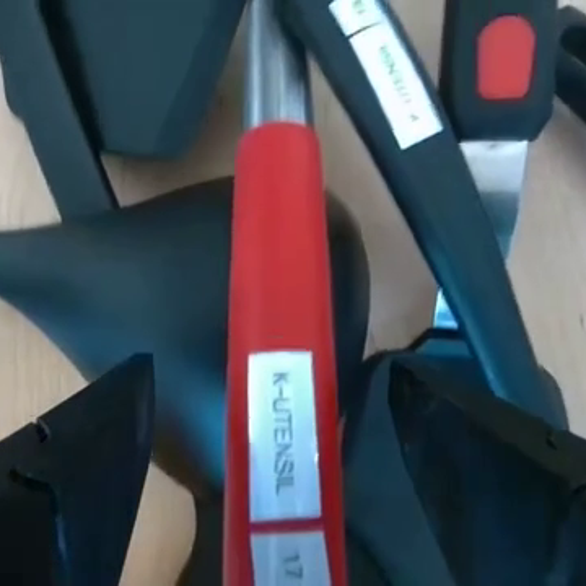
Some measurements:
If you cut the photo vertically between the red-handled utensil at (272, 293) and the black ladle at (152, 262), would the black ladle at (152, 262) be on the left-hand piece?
yes
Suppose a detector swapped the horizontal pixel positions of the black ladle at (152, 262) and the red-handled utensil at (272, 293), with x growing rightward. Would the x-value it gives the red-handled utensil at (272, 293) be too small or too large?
too small
